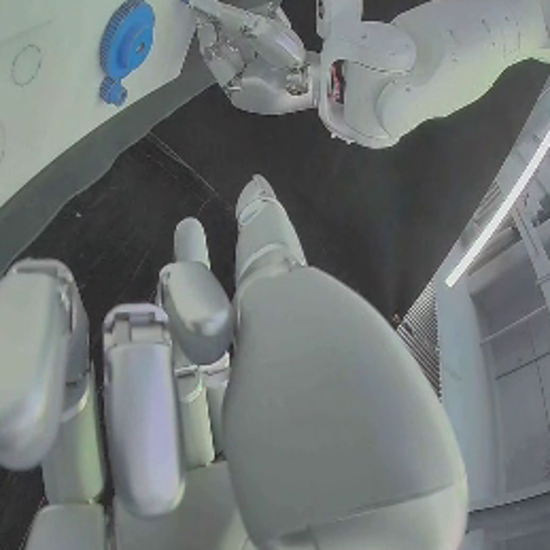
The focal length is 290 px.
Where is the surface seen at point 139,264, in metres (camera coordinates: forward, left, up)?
(0.780, 0.395, 0.027)

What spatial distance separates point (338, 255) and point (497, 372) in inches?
90.74

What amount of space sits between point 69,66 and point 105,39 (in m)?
0.036

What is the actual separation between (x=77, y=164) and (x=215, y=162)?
0.786 m

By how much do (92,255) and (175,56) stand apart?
56.7cm

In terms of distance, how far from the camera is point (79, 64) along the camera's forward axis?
0.171 m

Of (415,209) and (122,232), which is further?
(415,209)

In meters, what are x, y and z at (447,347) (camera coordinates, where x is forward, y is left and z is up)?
(1.845, -1.246, -0.407)

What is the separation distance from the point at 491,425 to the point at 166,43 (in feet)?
9.305

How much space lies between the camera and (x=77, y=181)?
27.1cm

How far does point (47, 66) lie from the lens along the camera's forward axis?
14.1 cm

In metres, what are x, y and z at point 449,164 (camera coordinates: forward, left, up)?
(0.948, -0.658, 0.337)

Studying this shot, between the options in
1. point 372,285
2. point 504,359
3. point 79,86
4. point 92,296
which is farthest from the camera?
point 504,359

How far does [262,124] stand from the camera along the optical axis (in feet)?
3.073

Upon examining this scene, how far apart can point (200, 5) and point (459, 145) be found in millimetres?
1027

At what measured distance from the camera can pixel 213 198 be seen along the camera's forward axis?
3.423 feet

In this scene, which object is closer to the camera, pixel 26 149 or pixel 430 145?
pixel 26 149

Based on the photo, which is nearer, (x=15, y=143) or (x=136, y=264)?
(x=15, y=143)

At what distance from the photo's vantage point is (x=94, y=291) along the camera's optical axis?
0.670m

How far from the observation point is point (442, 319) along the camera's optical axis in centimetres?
195.4

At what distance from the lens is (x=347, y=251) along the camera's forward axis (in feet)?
3.755

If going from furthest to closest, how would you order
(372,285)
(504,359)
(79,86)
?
(504,359) → (372,285) → (79,86)

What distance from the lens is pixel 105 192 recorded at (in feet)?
2.605
